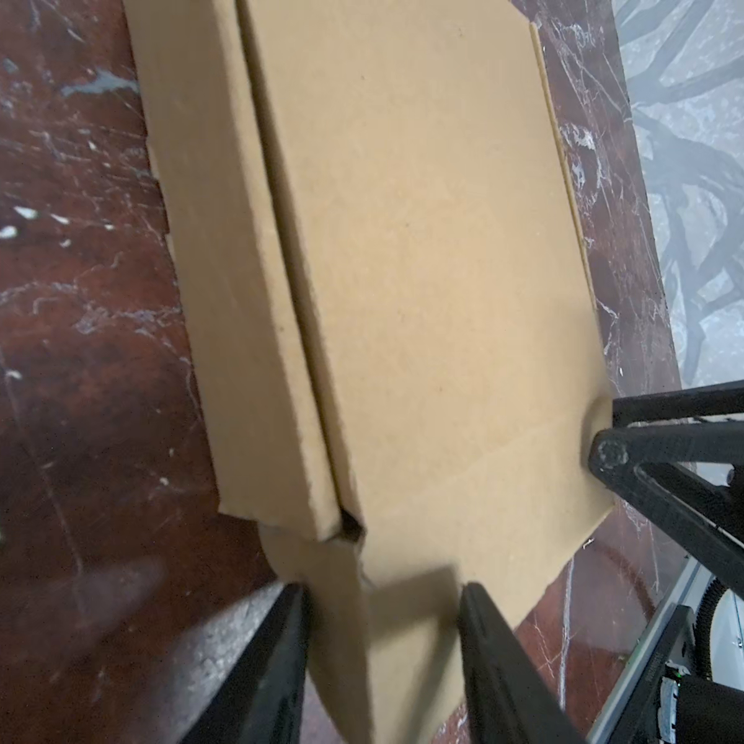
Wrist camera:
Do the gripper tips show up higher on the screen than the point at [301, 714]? yes
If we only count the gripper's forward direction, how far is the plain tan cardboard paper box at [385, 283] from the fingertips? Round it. 3 cm
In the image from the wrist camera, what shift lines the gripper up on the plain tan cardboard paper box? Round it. 0 cm right, 6 cm up
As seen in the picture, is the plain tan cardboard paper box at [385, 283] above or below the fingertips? above
